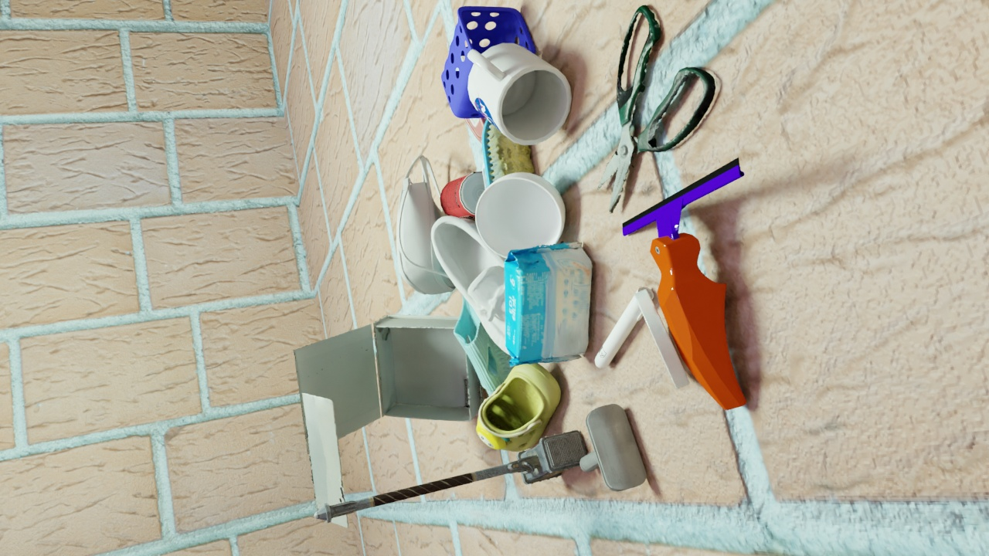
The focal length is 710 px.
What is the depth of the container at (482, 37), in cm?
89.9
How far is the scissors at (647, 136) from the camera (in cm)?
66.1
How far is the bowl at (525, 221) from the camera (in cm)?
84.6
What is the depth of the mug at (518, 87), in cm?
80.4
